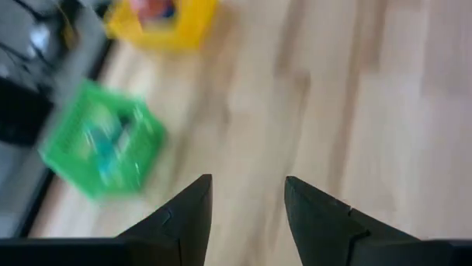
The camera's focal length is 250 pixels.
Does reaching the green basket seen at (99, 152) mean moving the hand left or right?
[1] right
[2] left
2
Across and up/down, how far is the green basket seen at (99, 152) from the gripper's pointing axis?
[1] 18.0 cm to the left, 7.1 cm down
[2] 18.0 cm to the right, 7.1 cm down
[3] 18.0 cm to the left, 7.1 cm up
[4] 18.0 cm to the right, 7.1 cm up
1
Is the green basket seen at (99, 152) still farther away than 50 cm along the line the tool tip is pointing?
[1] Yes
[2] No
2
